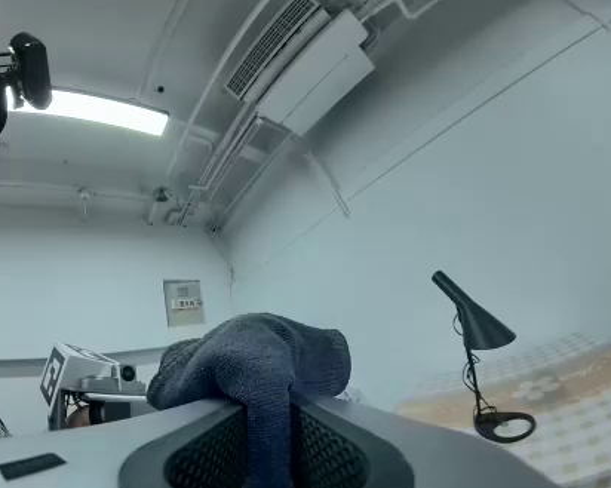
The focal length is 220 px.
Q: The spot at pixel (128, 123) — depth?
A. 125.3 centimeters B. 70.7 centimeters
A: A.
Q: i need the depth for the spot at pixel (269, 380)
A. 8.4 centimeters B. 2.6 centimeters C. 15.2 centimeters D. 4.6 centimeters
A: A.
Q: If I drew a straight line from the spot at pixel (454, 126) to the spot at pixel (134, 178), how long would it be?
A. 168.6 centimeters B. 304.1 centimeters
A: B.
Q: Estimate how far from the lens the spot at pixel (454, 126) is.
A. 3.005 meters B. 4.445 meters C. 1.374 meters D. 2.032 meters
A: C.
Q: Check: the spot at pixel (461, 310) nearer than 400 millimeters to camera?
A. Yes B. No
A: B.
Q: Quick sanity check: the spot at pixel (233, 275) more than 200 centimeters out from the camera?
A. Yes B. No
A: A.
